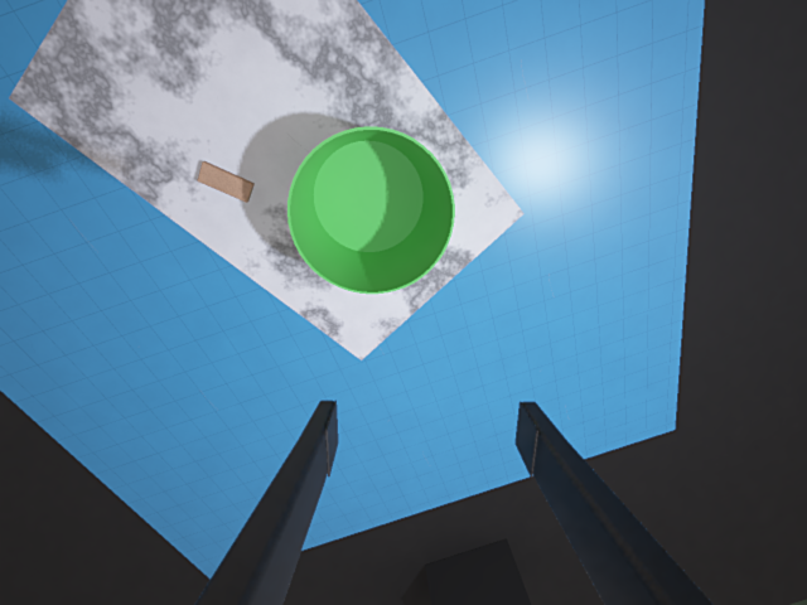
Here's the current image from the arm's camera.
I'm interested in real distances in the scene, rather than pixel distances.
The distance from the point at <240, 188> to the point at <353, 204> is 14 centimeters.
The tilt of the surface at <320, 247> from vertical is 9°.
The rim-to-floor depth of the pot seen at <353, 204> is 11 centimeters.
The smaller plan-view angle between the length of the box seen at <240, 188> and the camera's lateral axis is 27°.
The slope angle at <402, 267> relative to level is 83°.
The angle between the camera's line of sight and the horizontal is 62°.
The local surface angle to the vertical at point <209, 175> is 90°.
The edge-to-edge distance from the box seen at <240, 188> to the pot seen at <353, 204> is 7 centimeters.
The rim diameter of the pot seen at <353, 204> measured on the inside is 18 centimeters.
